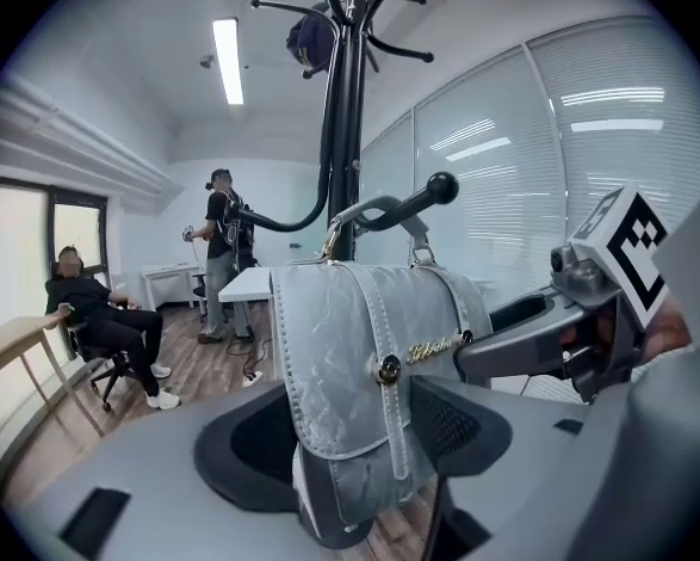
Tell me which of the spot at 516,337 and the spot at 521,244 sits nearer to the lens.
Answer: the spot at 516,337
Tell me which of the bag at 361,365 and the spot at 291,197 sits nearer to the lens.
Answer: the bag at 361,365
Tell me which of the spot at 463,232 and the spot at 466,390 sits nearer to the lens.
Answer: the spot at 466,390
